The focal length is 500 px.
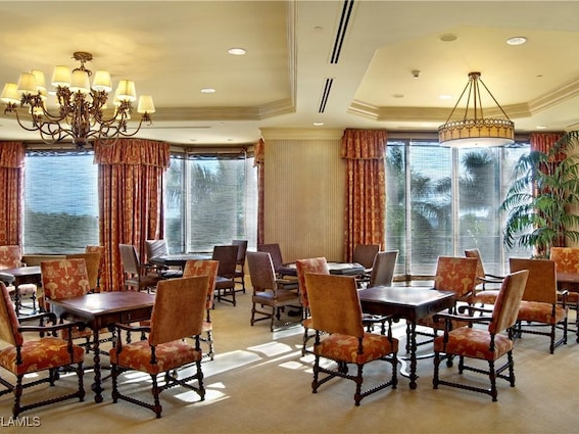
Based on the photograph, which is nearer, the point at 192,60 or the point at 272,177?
the point at 192,60

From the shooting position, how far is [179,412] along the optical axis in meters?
3.65

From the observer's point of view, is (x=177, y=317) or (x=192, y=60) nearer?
(x=177, y=317)

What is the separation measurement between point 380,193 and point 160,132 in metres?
3.81

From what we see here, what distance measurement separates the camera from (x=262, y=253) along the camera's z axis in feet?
20.4

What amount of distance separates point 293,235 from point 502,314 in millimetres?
4474

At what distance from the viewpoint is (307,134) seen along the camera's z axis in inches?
315

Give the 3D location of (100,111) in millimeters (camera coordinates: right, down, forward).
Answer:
(-1829, -1019, 4919)

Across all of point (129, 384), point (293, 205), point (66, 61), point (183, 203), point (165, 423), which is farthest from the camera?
point (183, 203)

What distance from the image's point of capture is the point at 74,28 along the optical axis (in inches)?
169

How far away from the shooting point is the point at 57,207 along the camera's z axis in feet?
31.6

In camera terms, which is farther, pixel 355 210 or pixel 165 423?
pixel 355 210

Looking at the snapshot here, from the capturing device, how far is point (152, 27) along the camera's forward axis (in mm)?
4284

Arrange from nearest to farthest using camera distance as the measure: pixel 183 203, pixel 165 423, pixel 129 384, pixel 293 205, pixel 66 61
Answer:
1. pixel 165 423
2. pixel 129 384
3. pixel 66 61
4. pixel 293 205
5. pixel 183 203

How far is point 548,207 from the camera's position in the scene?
7.54 meters

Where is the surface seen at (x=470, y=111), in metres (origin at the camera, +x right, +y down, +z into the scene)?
(2.73, -1.59, 7.59)

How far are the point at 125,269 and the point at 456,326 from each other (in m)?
5.26

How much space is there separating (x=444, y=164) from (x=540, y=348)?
407 cm

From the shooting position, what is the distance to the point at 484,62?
531 centimetres

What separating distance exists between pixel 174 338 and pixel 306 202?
4.63m

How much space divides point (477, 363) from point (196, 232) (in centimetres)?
656

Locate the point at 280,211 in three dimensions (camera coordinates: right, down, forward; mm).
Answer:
(-145, -81, 8003)

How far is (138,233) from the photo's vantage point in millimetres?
9238
